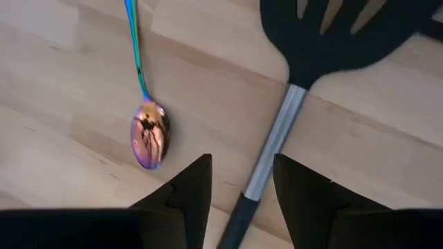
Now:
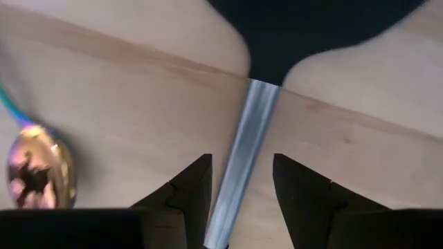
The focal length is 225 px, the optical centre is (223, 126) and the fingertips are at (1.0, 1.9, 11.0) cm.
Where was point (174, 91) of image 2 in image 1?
[237, 89]
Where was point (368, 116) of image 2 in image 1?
[369, 118]
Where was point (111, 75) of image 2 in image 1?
[202, 76]
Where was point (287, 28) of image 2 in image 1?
[315, 55]
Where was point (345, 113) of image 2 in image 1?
[353, 114]
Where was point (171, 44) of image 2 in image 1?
[239, 59]
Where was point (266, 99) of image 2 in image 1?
[297, 98]
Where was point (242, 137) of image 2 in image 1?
[279, 122]
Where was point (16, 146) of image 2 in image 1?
[140, 111]
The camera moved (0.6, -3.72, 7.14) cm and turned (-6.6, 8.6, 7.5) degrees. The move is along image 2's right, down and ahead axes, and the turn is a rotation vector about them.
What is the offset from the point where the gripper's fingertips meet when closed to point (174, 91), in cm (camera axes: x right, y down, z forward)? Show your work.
Same point in image 1: (237, 89)
Lens distortion: small
Corrected for the turn = (237, 89) rotated by (6.6, -8.6, -7.5) degrees = (196, 62)
Shift in y = 62 - 91 = -29 px
Pixels from centre = 62 - 126 = -64 px
Depth = (focal length · move down - pixels from centre · move ahead) / shift = (225 · (-3.72) - (-64) · 7.14) / (-29) = (-837 - (-456.96)) / (-29) = -380.04 / (-29) = 13.1 cm
Right of the camera = (x - centre x) · depth / focal length = (174 - 223) · 13.1 / 225 = -2.9 cm
Down from the camera = (y - centre y) · depth / focal length = (91 - 126) · 13.1 / 225 = -2.0 cm
From the fingertips = (right, down, depth) - fingertips = (-2.9, -2.0, 13.1) - (1.0, 1.9, 11.0) = (-3.9, -3.9, 2.1) cm
Between the fingers? no
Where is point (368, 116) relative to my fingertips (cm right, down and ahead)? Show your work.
Same point in image 1: (369, 118)
Lens distortion: small
Corrected for the turn = (369, 118) rotated by (6.6, -8.6, -7.5) degrees = (323, 78)
Shift in x = 323 - 368 = -45 px
Pixels from centre = 323 - 223 = 100 px
Depth = (focal length · move right - pixels from centre · move ahead) / shift = (225 · 0.6 - 100 · 7.14) / (-45) = (135 - 714) / (-45) = -579 / (-45) = 12.9 cm
Right of the camera = (x - centre x) · depth / focal length = (368 - 223) · 12.9 / 225 = 8.3 cm
Down from the camera = (y - centre y) · depth / focal length = (116 - 126) · 12.9 / 225 = -0.6 cm
From the fingertips = (right, down, depth) - fingertips = (8.3, -0.6, 12.9) - (1.0, 1.9, 11.0) = (7.3, -2.5, 1.9) cm
Between the fingers? no
